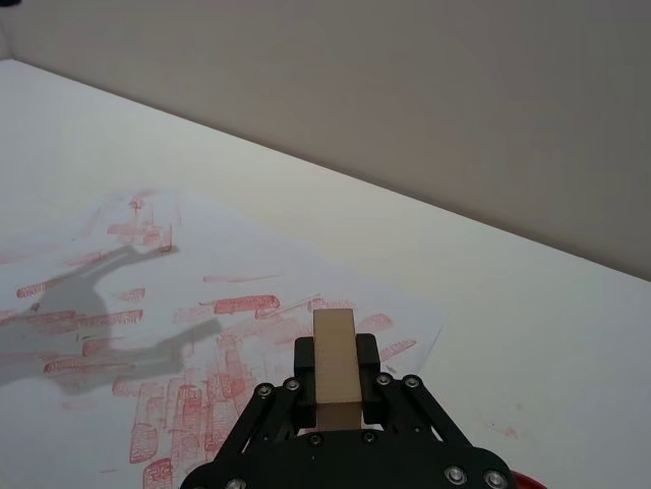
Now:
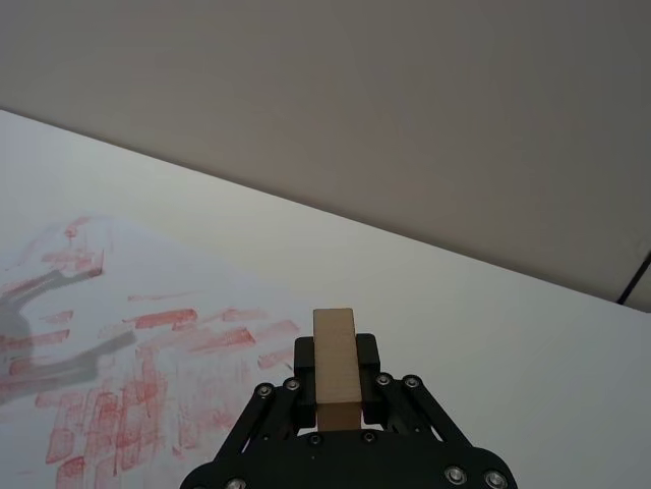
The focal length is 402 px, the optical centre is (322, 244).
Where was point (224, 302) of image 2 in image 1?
[308, 289]
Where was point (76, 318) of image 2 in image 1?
[149, 297]
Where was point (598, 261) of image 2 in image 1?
out of view
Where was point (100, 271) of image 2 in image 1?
[170, 248]
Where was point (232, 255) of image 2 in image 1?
[310, 237]
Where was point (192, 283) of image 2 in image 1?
[271, 266]
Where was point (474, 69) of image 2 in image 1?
[629, 30]
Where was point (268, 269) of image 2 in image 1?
[351, 255]
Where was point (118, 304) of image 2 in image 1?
[193, 284]
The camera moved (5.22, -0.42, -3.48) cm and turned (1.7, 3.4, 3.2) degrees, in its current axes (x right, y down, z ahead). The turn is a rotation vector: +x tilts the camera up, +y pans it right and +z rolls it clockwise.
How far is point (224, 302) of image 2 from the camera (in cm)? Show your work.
Same point in image 1: (308, 289)
Lens distortion: small
With the camera's turn undone = (308, 289) rotated by (-1.7, -3.4, -3.2) degrees = (287, 303)
Disparity in x = 287 - 224 = 63 px
Pixels from centre = 287 - 322 = -35 px
Depth = (focal length * move right - pixels from centre * move ahead) / disparity = (402 * 5.22 - (-35) * (-3.48)) / 63 = (2098.44 - 121.8) / 63 = 1976.64 / 63 = 31.4 cm
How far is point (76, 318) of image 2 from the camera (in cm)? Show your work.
Same point in image 1: (149, 297)
Lens distortion: small
With the camera's turn undone = (149, 297) rotated by (-1.7, -3.4, -3.2) degrees = (123, 321)
Disparity in x = 123 - 76 = 47 px
Pixels from centre = 123 - 322 = -199 px
Depth = (focal length * move right - pixels from centre * move ahead) / disparity = (402 * 5.22 - (-199) * (-3.48)) / 47 = (2098.44 - 692.52) / 47 = 1405.92 / 47 = 29.9 cm
